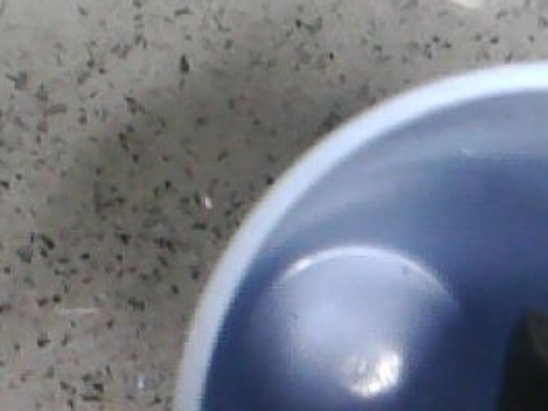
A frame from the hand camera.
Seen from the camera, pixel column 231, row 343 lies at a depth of 197 mm.
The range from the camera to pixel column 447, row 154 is 144 mm.
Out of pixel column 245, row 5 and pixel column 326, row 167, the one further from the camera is pixel column 245, row 5.
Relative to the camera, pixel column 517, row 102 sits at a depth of 115 mm.
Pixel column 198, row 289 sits 204 mm from the camera.
